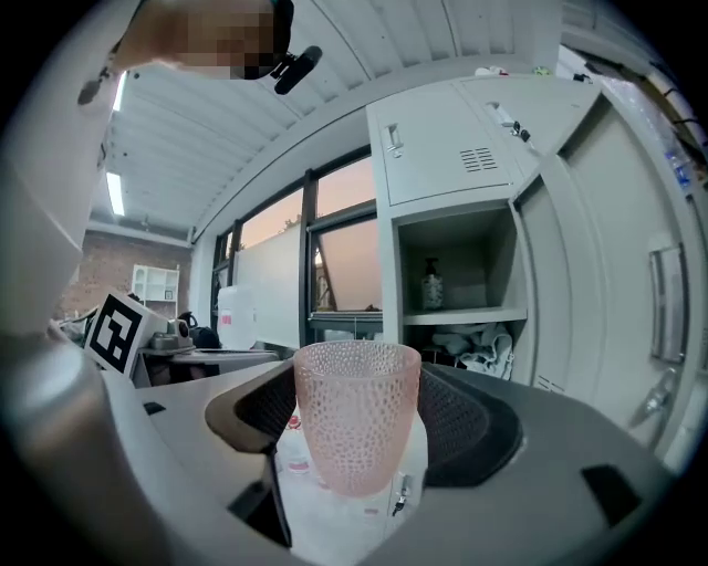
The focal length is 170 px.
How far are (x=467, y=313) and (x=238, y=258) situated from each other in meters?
2.803

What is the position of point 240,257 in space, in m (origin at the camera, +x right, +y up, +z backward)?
(-1.686, 0.386, -2.199)

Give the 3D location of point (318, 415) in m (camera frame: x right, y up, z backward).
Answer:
(-0.017, -0.063, -0.067)

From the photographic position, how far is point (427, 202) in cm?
30.3

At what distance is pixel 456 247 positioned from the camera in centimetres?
58.4

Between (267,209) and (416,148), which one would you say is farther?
(267,209)

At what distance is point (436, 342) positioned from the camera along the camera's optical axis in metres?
0.472

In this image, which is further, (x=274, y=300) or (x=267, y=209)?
(x=267, y=209)

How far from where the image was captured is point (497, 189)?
0.768 feet

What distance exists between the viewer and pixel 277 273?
1.647 metres

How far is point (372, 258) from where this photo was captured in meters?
1.250

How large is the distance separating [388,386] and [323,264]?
56.16 inches

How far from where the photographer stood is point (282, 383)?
2.71 inches

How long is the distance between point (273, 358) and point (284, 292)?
1.516 m

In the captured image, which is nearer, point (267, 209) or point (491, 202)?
point (491, 202)

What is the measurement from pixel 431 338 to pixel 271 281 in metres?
1.653

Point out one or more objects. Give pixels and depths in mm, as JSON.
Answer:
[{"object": "grey metal locker", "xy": [464, 166], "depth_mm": 266}, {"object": "bottle", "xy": [433, 285], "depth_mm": 502}]

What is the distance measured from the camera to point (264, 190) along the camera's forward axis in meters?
1.796
